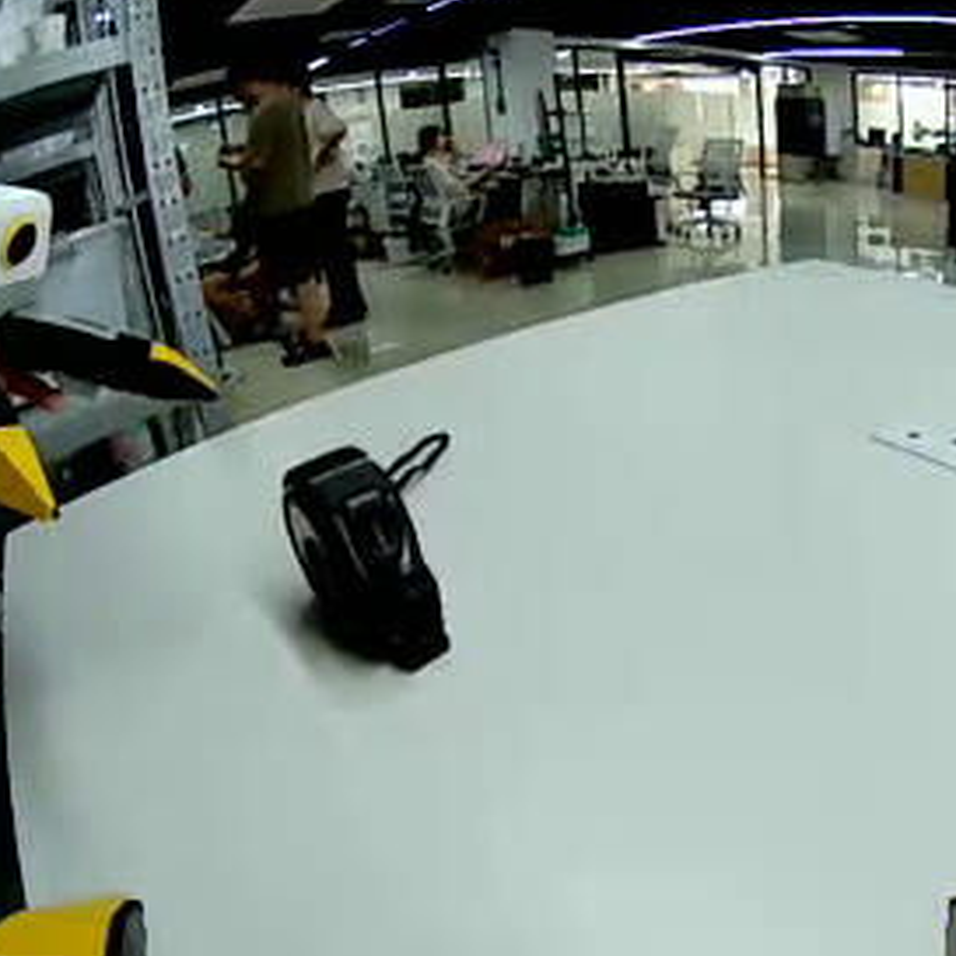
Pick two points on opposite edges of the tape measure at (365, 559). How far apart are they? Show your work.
True span: about 9.8 cm
Edges: (363, 451), (367, 657)
Span in the image = sqrt((367 - 363)^2 + (657 - 451)^2) = 206 px
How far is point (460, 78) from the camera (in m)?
5.13
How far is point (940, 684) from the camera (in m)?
0.29
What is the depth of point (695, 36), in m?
5.03
